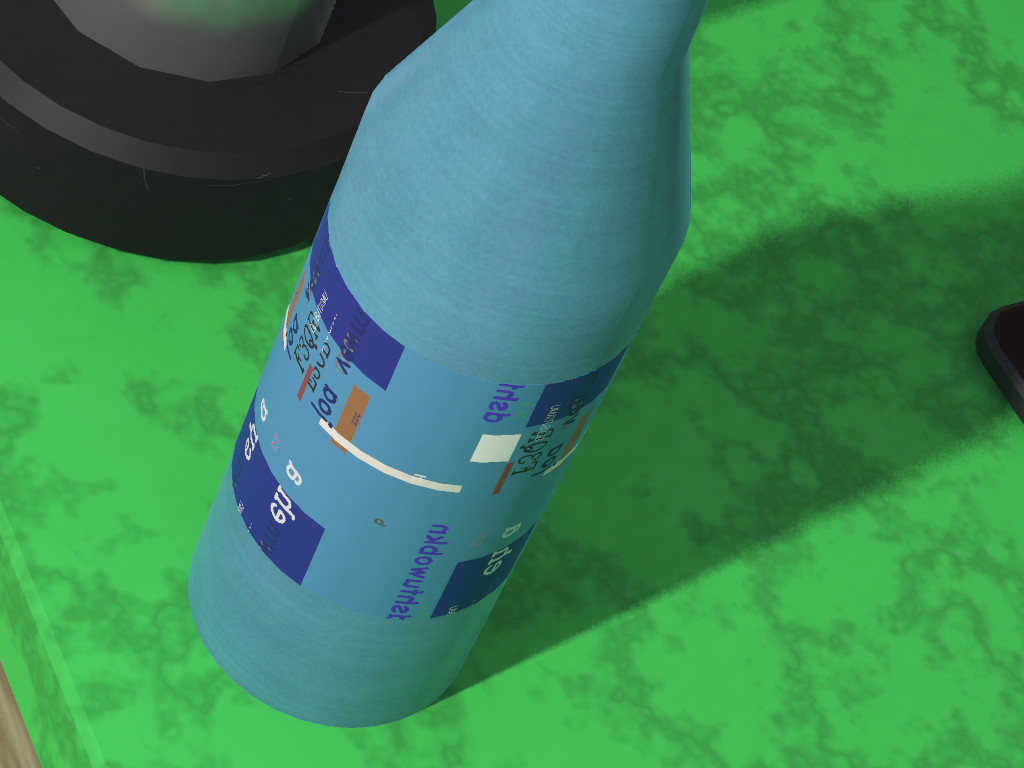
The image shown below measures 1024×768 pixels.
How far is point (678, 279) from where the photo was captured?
2.465ft

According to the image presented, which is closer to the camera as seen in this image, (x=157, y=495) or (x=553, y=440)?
(x=553, y=440)

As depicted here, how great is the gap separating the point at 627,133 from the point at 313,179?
0.586 ft

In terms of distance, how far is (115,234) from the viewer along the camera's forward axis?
69.8 cm

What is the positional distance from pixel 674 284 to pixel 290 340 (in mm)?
177

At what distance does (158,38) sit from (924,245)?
203mm

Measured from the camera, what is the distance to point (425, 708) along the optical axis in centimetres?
65.8

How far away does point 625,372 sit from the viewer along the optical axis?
0.729 meters

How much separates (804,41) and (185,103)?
0.190 metres

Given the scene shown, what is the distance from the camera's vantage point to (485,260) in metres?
0.542

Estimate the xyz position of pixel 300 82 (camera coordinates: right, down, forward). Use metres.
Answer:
(-0.046, -0.065, 0.705)

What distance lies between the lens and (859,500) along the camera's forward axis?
72.7 centimetres

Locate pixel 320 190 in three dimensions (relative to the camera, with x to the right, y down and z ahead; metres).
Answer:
(-0.042, -0.042, 0.705)

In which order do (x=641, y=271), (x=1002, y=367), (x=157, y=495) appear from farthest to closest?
1. (x=1002, y=367)
2. (x=157, y=495)
3. (x=641, y=271)

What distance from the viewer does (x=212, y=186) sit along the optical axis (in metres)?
0.688

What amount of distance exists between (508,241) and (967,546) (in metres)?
0.223

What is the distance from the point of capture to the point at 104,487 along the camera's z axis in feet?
2.191

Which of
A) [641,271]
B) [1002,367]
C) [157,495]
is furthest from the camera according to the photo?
[1002,367]

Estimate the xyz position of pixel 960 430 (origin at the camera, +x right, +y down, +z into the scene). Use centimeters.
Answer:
(10.3, 1.1, 74.9)

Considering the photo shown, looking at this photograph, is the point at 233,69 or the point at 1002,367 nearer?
the point at 233,69

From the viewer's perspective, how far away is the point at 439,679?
0.650 meters

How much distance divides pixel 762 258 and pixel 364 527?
195 mm

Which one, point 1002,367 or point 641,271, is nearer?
point 641,271
